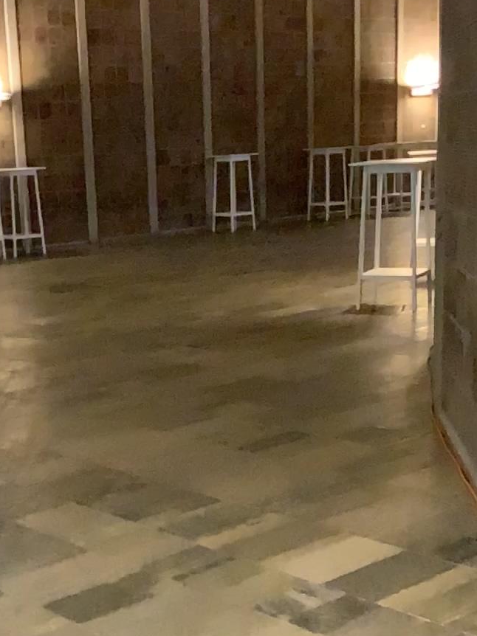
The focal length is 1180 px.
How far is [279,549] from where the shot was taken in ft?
13.6

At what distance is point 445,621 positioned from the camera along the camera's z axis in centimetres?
351

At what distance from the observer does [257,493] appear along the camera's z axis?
15.6 ft

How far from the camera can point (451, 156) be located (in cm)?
500
